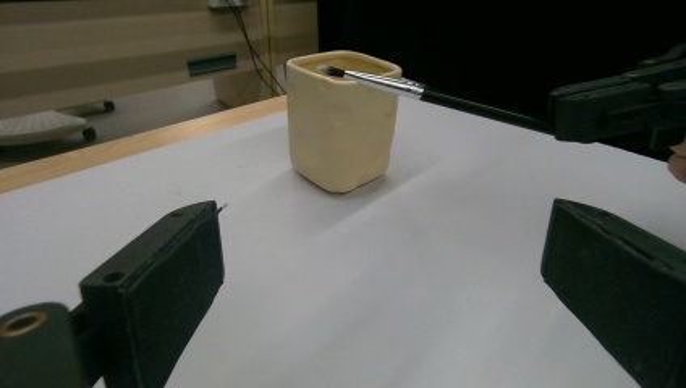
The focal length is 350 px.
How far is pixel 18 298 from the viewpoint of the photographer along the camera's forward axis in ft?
0.739

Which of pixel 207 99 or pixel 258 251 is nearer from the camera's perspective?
pixel 258 251

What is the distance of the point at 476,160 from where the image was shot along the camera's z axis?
0.401 m

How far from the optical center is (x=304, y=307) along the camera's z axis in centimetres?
23.0

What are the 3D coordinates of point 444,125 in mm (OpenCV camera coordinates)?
(137, -94, 479)

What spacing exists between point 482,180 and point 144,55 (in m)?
1.355

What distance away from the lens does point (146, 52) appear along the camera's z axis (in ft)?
4.179

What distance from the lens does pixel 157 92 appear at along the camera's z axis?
2.176m

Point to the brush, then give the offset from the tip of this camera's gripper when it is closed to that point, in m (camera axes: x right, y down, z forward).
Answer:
(421, 89), offset (0.030, -0.060, 0.064)

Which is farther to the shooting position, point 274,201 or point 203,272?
point 274,201

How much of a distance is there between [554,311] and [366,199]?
0.559ft

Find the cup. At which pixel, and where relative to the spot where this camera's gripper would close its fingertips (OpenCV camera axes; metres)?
(345, 122), offset (-0.008, -0.065, 0.168)

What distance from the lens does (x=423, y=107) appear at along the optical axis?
0.528 m

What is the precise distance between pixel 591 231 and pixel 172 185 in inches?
13.36

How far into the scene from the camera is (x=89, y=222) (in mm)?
287

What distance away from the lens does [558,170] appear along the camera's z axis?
0.392 meters

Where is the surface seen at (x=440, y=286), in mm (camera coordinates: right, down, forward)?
(69, 66, 249)

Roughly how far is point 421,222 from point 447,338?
11.2 centimetres

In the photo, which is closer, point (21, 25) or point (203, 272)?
point (203, 272)
